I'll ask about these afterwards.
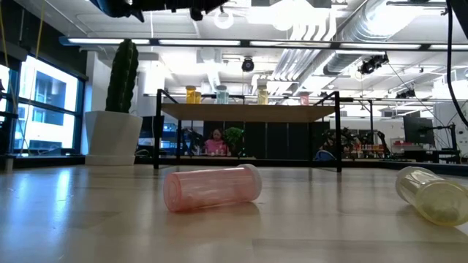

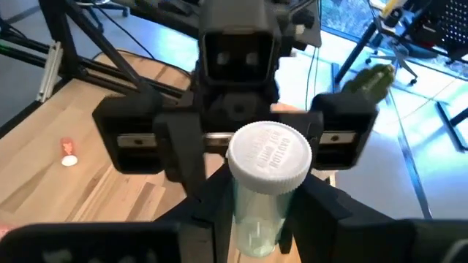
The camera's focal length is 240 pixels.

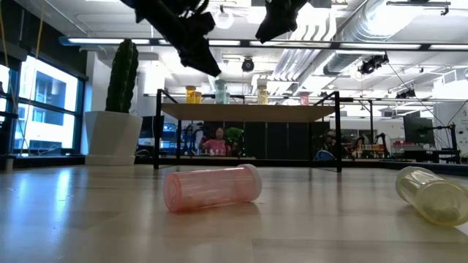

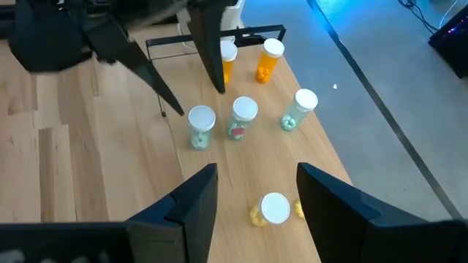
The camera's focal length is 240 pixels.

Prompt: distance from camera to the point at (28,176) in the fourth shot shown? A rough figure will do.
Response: 36 cm.

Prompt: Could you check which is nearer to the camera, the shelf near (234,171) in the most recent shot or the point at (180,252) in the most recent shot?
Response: The point at (180,252) in the most recent shot.

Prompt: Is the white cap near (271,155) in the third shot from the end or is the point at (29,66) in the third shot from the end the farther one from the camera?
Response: The point at (29,66) in the third shot from the end.

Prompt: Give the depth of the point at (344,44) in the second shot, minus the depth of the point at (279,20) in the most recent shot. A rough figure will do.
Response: 120 cm.

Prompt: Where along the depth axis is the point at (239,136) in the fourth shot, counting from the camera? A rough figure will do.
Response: 29 cm.

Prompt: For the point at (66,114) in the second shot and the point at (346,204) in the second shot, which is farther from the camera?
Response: The point at (66,114) in the second shot.

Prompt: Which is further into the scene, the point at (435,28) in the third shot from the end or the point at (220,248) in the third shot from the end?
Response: The point at (435,28) in the third shot from the end.

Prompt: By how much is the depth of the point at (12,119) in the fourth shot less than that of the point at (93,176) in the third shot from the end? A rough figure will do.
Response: 9 cm.

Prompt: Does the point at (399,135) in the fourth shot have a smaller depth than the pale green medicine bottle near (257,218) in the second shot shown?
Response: No.

